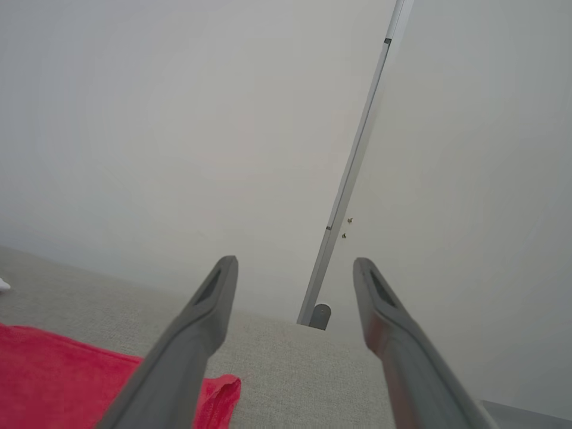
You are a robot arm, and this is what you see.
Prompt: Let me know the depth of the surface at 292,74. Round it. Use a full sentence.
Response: The picture puts the surface at 292,74 at a depth of 49 cm.

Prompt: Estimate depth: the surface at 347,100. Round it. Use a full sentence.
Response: The distance from the camera to the surface at 347,100 comes out to 50 cm.

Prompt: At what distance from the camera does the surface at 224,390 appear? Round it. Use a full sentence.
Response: Along the camera's viewing axis, the surface at 224,390 is 27 cm out.

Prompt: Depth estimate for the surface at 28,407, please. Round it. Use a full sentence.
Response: The camera sees the surface at 28,407 at a depth of 22 cm.

